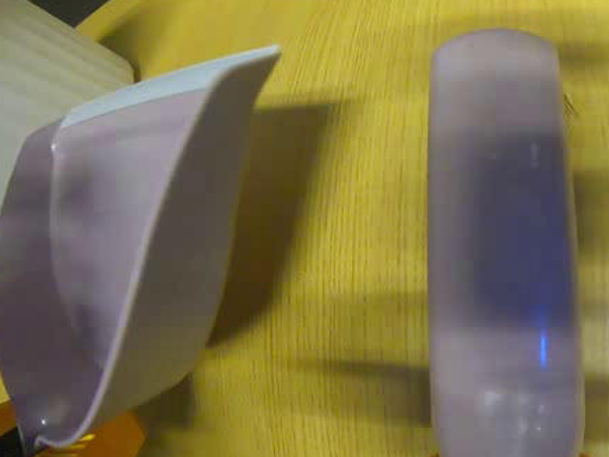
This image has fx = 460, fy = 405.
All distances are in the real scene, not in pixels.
Can you estimate how far the point at (314, 136) is from the point at (608, 369)? That's roughly 7.0 inches.
Can you estimate how far the point at (323, 53) is from the point at (530, 171)? That's roughly 7.3 inches.
Can you estimate how far the point at (267, 446) is from the point at (253, 234)? That's roughly 4.6 inches.
What's the z-distance of the point at (608, 369) from the camera? It's roughly 4.9 inches from the lens.
From the camera, how far is the point at (281, 341)? About 8.0 inches.
What is the depth value of the point at (253, 234)? The point at (253, 234) sits about 8.9 inches away.
